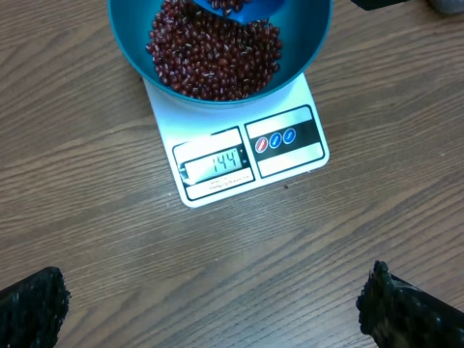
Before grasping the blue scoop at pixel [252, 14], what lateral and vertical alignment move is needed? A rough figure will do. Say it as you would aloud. right twenty-eight millimetres, then up seventy-nine millimetres
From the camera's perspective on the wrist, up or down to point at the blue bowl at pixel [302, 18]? up
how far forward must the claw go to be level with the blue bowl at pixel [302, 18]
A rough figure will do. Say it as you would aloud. two hundred thirty-five millimetres
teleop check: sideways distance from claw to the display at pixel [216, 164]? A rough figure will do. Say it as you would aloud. left four millimetres
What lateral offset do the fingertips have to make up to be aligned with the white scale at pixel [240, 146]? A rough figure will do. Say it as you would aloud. right nineteen millimetres
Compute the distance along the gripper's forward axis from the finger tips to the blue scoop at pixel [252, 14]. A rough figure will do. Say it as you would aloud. two hundred thirty-five millimetres
